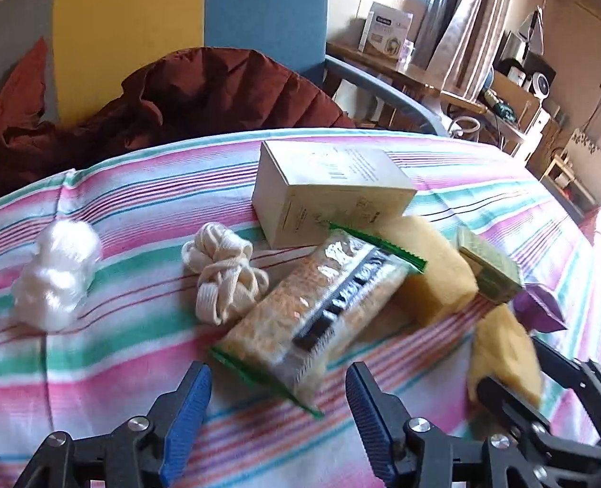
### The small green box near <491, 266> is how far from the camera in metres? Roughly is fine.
0.19m.

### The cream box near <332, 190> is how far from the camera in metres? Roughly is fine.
0.16m.

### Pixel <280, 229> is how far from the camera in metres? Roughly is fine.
0.17m.

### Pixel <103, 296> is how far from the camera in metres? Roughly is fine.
0.13m.

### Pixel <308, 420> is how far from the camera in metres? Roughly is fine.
0.12m.

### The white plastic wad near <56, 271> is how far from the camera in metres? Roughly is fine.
0.11m.

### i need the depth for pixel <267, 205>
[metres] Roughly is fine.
0.18m.

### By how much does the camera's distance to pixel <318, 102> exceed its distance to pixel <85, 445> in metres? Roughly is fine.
0.38m.

